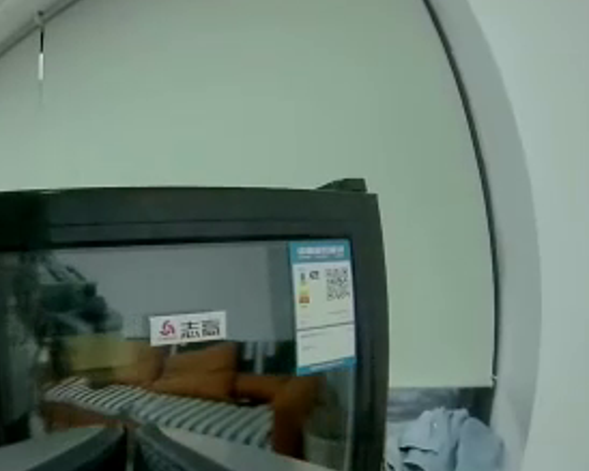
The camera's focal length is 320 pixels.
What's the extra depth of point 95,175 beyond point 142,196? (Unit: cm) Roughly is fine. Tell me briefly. Approximately 95cm.
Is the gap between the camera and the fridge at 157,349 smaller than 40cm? Yes
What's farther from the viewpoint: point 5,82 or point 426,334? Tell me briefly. Point 5,82.
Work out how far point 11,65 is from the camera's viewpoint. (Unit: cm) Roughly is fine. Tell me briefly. I'd say 131cm.
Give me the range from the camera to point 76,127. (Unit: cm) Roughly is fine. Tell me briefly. Close to 121cm.
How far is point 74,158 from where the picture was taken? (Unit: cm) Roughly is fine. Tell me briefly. It's roughly 120cm from the lens.
